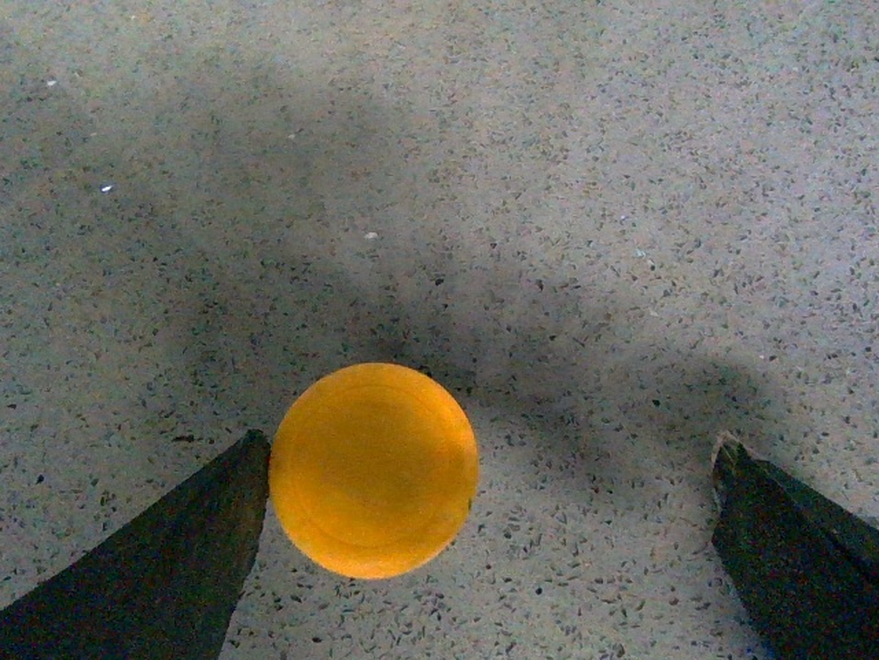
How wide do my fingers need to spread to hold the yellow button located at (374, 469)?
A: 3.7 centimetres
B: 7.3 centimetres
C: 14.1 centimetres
A
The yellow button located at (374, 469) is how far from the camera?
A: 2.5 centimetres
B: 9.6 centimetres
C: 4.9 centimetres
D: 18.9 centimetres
B
